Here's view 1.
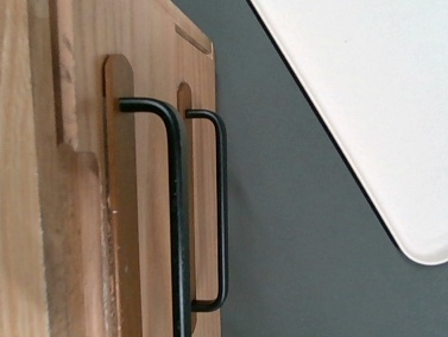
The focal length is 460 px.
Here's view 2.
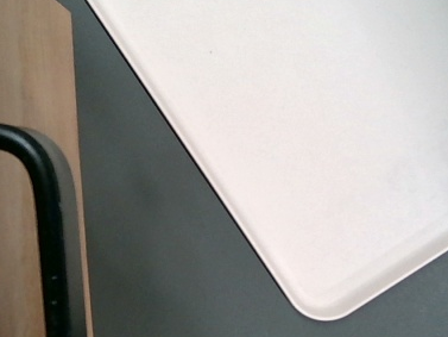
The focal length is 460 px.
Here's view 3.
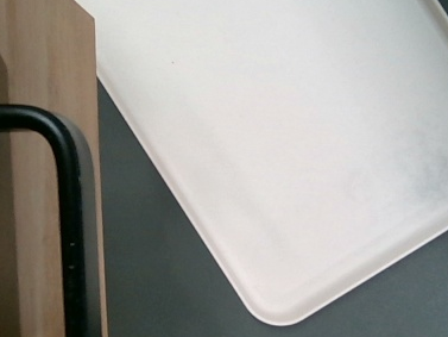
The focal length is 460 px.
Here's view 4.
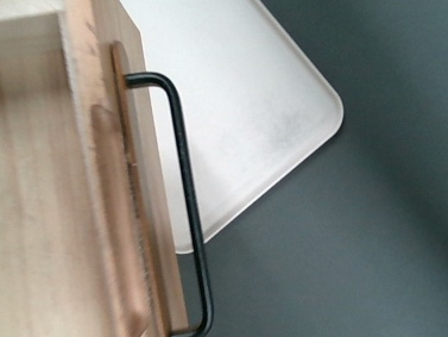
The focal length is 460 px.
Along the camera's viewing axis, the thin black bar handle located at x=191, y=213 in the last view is 11 inches out.
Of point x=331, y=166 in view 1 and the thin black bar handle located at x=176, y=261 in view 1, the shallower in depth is the thin black bar handle located at x=176, y=261 in view 1.
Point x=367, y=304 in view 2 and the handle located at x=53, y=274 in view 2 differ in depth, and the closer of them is the handle located at x=53, y=274 in view 2.
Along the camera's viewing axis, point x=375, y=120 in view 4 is 21 inches out.
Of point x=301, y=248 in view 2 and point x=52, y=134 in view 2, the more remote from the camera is point x=301, y=248 in view 2.
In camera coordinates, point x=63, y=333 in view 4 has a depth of 13 inches.
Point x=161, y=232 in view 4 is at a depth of 12 inches.
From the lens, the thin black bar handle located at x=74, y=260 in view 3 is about 5 inches away.
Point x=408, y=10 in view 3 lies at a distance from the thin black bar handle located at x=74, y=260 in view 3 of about 14 inches.
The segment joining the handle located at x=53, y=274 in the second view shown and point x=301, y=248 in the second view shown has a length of 11 inches.
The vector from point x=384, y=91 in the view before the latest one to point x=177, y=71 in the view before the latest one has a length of 7 inches.
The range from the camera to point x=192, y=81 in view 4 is 21 inches.
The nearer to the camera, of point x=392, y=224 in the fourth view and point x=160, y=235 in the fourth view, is point x=160, y=235 in the fourth view.
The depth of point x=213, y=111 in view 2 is 15 inches.
